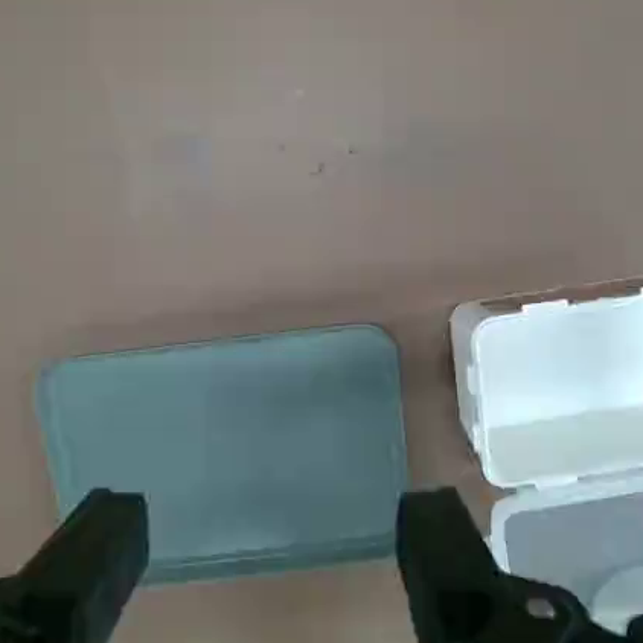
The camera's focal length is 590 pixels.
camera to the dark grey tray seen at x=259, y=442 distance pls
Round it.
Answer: Estimated at 59 centimetres.
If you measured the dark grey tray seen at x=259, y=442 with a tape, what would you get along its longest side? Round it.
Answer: About 35 centimetres, I think.
